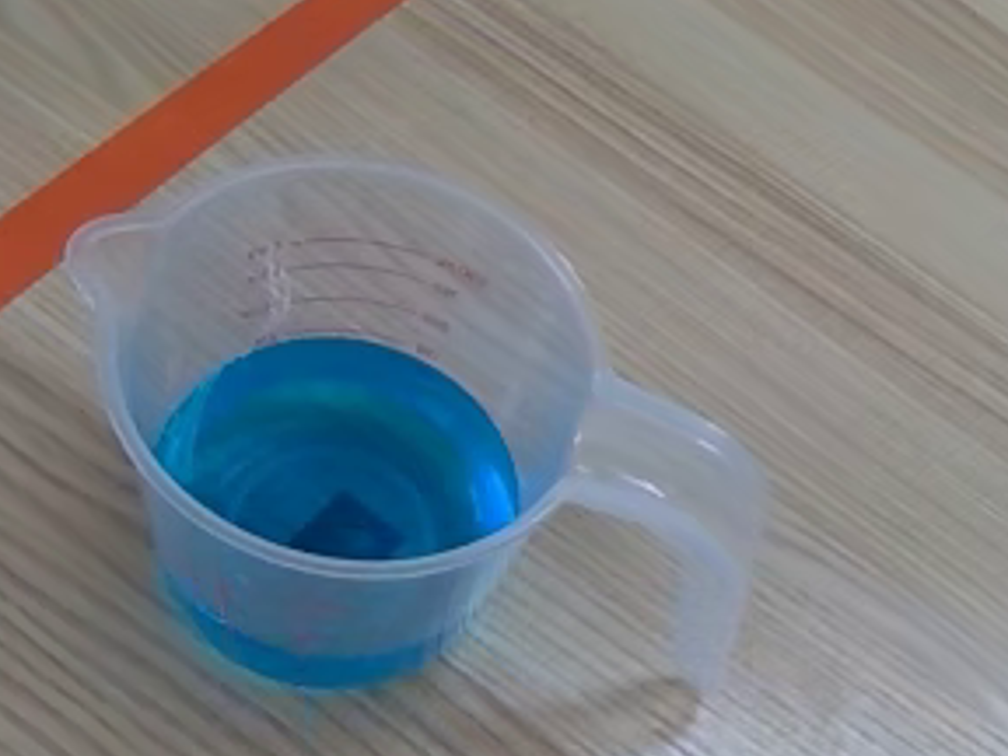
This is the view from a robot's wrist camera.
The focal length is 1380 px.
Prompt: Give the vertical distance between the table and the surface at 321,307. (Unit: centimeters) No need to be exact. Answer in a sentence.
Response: Measured up from the table, the surface at 321,307 is at 5 centimetres.

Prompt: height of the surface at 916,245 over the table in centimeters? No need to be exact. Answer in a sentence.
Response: Relative to the table, the height of the surface at 916,245 is 0 centimetres.

